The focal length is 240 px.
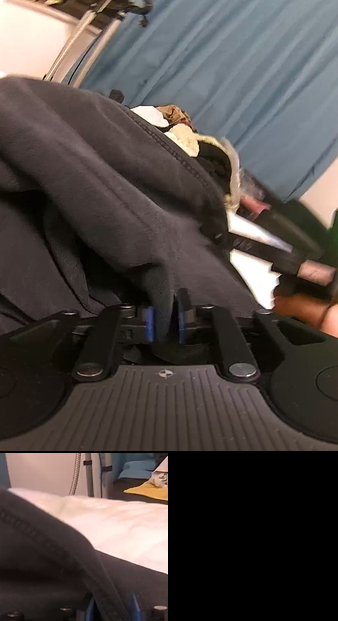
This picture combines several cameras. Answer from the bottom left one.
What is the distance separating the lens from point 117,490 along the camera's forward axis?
95.2cm

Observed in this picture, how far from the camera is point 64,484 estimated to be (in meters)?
1.658

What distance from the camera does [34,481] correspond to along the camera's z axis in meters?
1.776

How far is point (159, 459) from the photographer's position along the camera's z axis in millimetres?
1181

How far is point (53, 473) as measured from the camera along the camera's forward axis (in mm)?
1667

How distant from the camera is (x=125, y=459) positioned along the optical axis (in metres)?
1.274

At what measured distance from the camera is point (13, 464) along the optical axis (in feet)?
5.930
